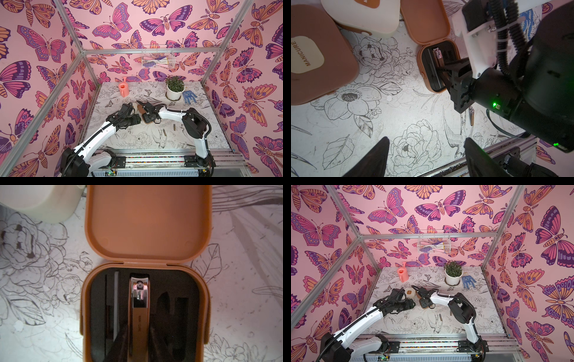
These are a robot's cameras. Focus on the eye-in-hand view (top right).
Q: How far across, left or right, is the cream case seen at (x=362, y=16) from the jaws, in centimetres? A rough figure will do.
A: left by 10 centimetres
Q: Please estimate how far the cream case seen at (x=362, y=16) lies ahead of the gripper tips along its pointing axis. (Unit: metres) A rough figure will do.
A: around 0.13 metres
